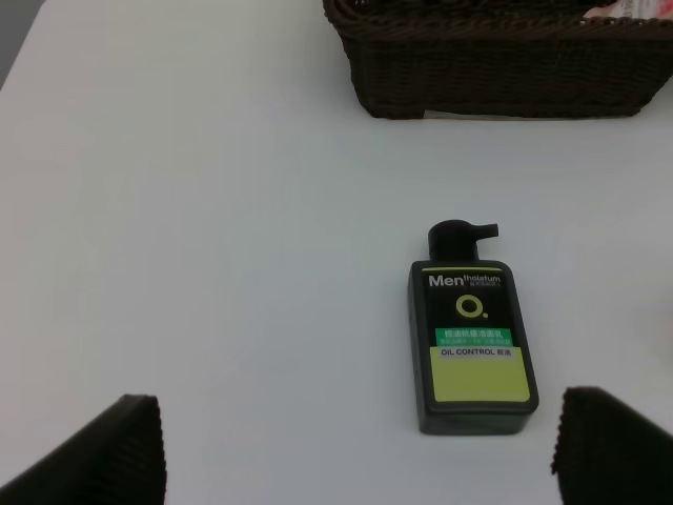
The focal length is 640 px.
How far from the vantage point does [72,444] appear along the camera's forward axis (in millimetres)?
98

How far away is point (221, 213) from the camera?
1.560 ft

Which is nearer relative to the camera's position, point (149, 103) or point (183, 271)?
point (183, 271)

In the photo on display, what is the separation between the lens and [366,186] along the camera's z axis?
0.493m

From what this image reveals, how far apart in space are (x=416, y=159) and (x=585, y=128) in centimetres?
14.5

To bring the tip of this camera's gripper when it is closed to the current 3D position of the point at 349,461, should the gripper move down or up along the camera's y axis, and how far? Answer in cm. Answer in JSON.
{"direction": "down", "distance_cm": 8.9}

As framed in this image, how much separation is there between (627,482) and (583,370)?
1.092 ft

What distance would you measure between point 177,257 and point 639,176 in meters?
0.359

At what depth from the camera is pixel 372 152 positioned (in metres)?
0.514

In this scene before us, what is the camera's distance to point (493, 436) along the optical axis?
0.382 m

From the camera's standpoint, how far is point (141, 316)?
42.5 cm

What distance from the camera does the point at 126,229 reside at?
465 mm

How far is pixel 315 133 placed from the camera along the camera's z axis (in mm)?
524

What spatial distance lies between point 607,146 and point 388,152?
0.582 feet

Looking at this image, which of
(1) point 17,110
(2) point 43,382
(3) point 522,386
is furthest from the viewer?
(1) point 17,110

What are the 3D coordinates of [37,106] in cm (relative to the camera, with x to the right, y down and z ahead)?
(-25.2, -12.5, 53.4)

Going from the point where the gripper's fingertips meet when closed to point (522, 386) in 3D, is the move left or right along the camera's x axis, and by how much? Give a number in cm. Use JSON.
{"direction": "right", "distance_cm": 9.9}

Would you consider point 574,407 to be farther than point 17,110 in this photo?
No

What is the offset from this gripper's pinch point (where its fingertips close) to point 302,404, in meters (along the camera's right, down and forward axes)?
(-0.027, 0.060, 0.269)

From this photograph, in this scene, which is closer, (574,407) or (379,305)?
(574,407)

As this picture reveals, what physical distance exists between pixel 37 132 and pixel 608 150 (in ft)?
1.509

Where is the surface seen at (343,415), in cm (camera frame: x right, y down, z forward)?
(0.1, 9.6, 38.9)

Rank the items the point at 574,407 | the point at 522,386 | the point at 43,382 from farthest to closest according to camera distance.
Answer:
1. the point at 43,382
2. the point at 522,386
3. the point at 574,407

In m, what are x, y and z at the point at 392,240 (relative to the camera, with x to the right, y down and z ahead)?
(0.038, -0.012, 0.465)

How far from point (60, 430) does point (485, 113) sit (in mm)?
388

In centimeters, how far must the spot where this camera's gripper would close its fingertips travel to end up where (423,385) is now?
25.1

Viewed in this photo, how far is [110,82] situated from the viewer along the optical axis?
21.79 inches
